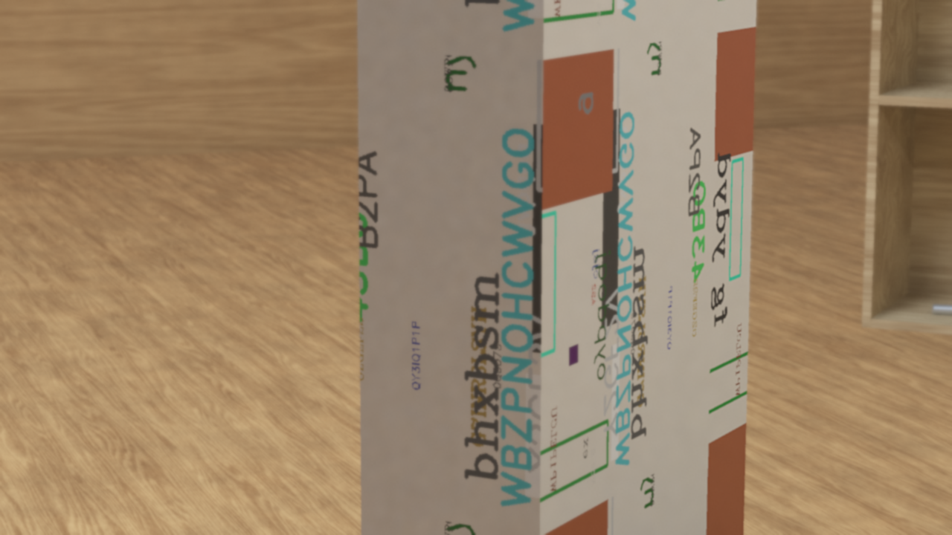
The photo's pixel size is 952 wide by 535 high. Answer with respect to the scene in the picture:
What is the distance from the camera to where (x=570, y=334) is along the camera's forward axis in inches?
16.20

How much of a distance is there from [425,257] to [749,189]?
10.0cm

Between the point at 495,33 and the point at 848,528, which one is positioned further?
the point at 848,528

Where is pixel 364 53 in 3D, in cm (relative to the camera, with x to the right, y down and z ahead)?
(-2.1, -4.0, 41.0)

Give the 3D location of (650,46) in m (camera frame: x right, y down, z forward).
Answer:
(0.034, -0.043, 0.431)

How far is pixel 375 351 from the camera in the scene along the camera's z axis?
419mm

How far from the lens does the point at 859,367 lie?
2183 mm

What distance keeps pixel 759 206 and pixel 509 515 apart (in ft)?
9.326

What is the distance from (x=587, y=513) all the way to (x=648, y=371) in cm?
3.5

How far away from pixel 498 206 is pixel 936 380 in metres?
1.787

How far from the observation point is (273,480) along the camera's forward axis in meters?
1.776

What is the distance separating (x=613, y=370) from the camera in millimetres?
429

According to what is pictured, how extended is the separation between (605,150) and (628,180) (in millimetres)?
13

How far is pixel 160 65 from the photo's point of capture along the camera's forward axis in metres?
3.762

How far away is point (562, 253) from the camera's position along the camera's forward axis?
1.331 feet

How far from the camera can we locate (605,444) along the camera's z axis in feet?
1.407

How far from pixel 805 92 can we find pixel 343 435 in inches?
96.64

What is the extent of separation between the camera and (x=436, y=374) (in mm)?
413

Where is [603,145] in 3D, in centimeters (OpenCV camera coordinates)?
(2.4, -2.3, 41.7)

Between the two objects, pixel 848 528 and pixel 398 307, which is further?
pixel 848 528
